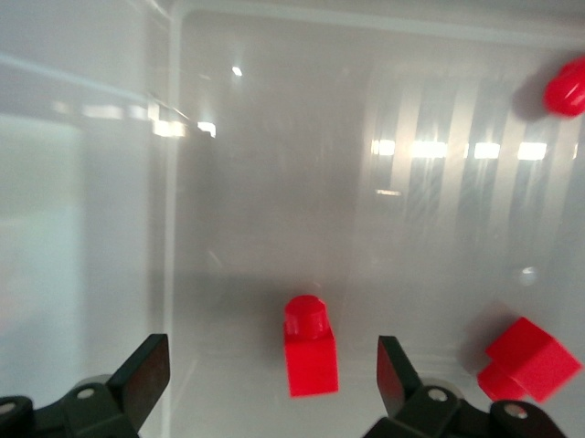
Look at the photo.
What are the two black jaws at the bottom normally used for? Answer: Gripping and picking things up
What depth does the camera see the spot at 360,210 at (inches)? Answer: 9.2 inches
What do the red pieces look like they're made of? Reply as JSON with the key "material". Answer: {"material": "plastic"}
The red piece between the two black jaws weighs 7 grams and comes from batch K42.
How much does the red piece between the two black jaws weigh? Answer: It weighs 7 grams.
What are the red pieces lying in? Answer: A pale, see-through bin
